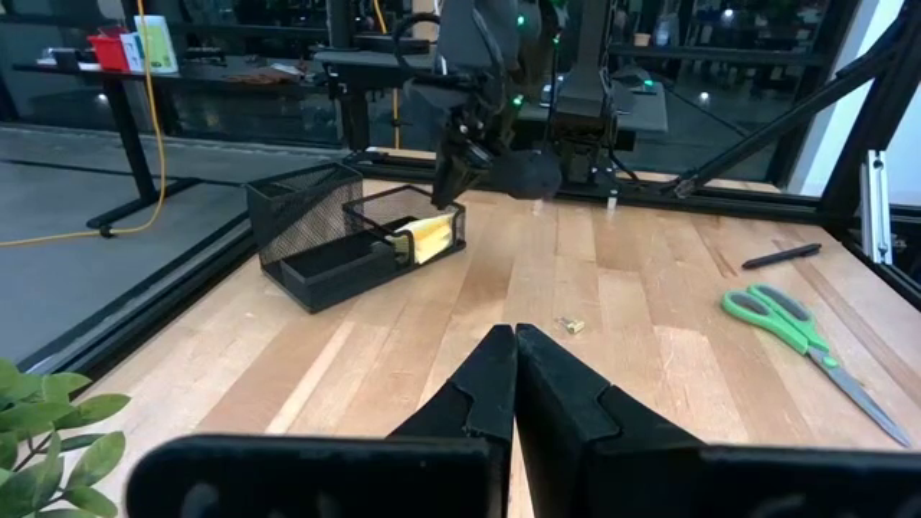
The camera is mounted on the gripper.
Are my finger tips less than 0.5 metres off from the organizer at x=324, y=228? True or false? True
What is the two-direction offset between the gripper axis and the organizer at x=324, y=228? 0.160 metres to the left and 0.077 metres down
